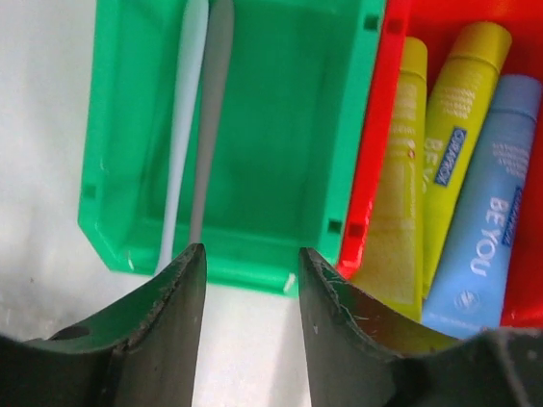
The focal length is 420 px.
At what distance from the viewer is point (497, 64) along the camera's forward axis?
0.22m

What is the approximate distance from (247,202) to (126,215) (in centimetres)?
7.6

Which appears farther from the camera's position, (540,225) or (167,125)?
(167,125)

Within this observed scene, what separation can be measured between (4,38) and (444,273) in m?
0.29

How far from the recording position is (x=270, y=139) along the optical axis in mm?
259

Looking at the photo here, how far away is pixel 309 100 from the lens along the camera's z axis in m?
0.26

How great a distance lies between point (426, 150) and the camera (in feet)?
0.75

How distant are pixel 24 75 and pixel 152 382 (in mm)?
249

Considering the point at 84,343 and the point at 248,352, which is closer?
the point at 84,343

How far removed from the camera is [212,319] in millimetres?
282

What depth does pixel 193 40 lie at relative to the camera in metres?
0.23

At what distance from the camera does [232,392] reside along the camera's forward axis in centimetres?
29.1

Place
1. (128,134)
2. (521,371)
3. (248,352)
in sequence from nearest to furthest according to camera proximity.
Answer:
(521,371) < (128,134) < (248,352)

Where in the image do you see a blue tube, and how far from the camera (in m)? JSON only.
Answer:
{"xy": [483, 205], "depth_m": 0.224}

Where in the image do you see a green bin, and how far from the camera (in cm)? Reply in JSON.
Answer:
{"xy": [277, 157], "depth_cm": 26.1}

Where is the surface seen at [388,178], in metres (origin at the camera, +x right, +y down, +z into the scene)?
(0.058, -0.012, 0.208)

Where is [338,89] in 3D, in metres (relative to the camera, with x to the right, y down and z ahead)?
(0.031, -0.053, 0.195)

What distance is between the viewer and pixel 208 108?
0.755 feet

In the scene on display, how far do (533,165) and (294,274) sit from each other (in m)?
0.14
